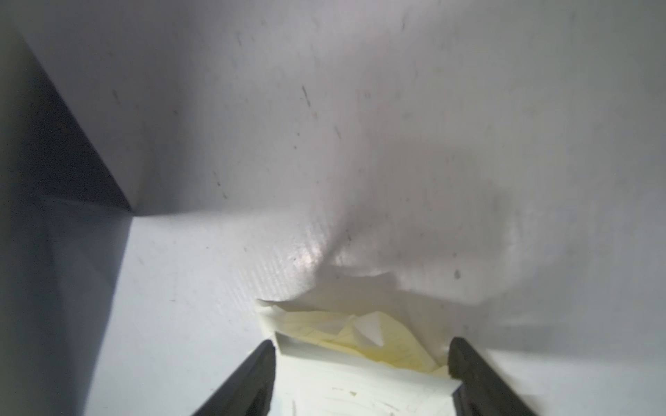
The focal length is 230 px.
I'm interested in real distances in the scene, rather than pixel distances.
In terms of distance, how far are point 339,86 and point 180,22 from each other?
0.193 feet

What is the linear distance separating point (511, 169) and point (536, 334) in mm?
65

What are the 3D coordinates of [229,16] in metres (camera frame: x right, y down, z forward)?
(-0.038, -0.060, 0.076)

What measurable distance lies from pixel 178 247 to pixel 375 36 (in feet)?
0.418

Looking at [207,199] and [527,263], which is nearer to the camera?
[527,263]

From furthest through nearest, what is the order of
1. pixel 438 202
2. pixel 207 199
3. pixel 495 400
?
pixel 207 199
pixel 438 202
pixel 495 400

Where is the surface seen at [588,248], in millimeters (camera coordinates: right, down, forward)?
(81, 10, 77)

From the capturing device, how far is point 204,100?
0.289ft

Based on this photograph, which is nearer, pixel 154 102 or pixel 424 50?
pixel 424 50

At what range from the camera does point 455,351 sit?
0.085 metres

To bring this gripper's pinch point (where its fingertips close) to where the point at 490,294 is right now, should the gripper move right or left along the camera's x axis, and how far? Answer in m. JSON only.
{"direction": "right", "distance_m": 0.052}

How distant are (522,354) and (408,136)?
0.096 m

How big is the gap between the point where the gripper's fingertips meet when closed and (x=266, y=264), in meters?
0.054

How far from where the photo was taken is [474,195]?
0.262 ft

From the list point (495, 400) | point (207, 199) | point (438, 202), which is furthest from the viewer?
point (207, 199)

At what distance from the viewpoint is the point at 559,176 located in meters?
0.072

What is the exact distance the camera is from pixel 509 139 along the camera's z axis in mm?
72

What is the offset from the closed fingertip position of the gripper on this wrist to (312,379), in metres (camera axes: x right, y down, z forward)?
(-0.020, 0.017, 0.009)

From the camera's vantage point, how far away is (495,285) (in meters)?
0.089

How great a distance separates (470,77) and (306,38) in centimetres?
5.2

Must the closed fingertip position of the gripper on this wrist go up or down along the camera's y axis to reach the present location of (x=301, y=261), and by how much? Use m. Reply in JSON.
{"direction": "up", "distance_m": 0.031}

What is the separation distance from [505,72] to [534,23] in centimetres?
1.2

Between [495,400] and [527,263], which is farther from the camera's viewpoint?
[527,263]

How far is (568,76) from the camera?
0.209 feet

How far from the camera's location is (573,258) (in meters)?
0.080

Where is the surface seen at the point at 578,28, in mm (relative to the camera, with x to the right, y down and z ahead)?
(60, -45, 60)

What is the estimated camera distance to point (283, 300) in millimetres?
117
